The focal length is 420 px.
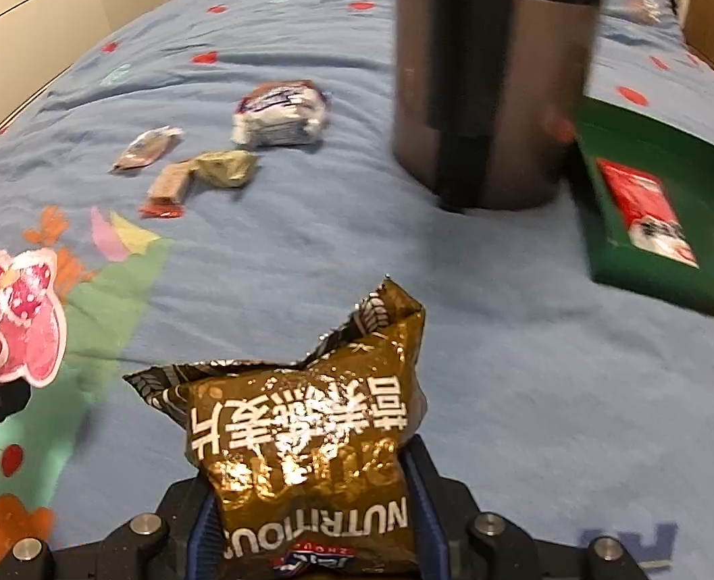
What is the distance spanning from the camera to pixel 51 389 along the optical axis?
0.200 metres

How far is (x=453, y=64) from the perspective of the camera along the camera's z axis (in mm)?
155

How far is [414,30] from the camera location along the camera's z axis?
0.217 meters

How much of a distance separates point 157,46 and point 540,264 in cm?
69.5

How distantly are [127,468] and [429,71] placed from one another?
238 mm

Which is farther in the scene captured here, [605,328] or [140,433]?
[605,328]

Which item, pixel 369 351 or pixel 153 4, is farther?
pixel 153 4

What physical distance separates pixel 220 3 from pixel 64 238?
777 mm

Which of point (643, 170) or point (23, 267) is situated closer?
point (23, 267)

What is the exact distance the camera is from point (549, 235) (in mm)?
253

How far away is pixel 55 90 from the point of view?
0.498 m

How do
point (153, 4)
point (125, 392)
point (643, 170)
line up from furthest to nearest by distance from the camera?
point (153, 4)
point (643, 170)
point (125, 392)

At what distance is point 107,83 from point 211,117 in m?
0.319

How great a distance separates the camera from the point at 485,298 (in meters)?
0.222

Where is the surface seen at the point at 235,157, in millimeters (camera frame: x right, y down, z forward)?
(-84, -96, 277)

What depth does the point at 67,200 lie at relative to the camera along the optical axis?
307 mm

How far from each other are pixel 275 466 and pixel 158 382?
0.042 m

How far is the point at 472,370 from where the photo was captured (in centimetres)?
19.7

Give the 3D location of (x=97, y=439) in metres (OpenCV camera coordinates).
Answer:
(-0.138, 0.078, 0.179)

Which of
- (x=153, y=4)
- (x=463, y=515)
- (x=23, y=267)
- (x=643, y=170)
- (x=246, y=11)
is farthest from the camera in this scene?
(x=153, y=4)

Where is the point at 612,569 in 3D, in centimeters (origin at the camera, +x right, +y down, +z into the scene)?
(5.2, 5.1, 5.5)

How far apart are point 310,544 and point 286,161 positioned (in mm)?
276

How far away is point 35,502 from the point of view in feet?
0.500
